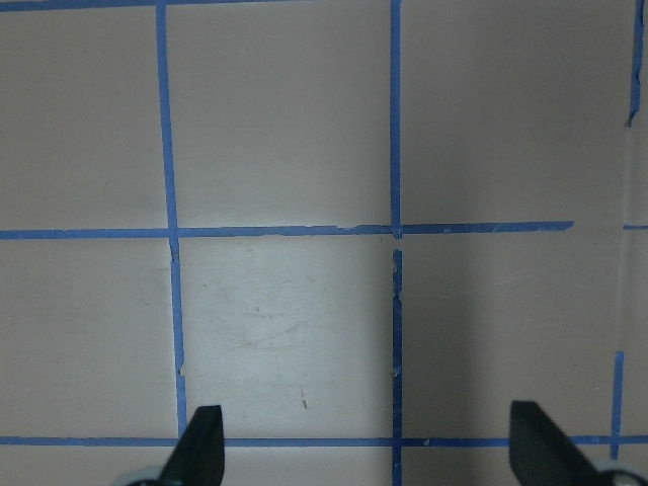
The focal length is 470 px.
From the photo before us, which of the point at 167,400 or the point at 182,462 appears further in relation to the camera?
the point at 167,400

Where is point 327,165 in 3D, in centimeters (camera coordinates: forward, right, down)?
(49.6, 0.1, -8.4)

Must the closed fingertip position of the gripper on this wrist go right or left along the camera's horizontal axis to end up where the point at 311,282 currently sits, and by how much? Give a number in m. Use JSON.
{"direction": "left", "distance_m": 0.029}

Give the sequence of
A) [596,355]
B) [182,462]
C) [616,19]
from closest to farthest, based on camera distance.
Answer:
1. [182,462]
2. [616,19]
3. [596,355]

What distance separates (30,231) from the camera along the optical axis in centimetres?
51.3

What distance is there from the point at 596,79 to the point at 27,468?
76.2 centimetres

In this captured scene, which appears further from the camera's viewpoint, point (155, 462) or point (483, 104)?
point (155, 462)

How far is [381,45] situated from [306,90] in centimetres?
8.9

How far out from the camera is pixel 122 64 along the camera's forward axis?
19.30 inches

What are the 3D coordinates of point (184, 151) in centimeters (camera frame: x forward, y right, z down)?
(49.9, -15.1, -10.0)

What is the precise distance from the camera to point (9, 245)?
1.692 ft

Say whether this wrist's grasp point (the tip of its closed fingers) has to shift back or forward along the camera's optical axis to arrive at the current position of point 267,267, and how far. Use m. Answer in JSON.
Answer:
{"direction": "forward", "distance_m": 0.350}

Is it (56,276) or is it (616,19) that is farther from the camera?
(56,276)

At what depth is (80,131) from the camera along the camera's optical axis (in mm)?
499

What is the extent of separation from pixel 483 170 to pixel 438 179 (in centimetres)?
4.7

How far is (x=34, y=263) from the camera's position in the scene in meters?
0.517

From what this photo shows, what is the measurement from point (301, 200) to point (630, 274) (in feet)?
1.180

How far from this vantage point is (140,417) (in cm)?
53.4

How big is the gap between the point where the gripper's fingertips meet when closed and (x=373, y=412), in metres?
0.389

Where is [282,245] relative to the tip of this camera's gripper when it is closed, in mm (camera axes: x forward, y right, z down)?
(347, -60, -57)

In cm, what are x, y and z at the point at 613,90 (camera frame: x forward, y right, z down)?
(47.9, 29.3, -15.8)

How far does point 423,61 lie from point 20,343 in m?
0.538

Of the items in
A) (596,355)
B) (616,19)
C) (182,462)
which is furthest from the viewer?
(596,355)

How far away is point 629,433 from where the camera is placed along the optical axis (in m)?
0.519

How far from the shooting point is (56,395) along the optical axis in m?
0.534

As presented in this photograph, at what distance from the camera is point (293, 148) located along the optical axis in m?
0.495

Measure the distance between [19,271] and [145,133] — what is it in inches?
8.29
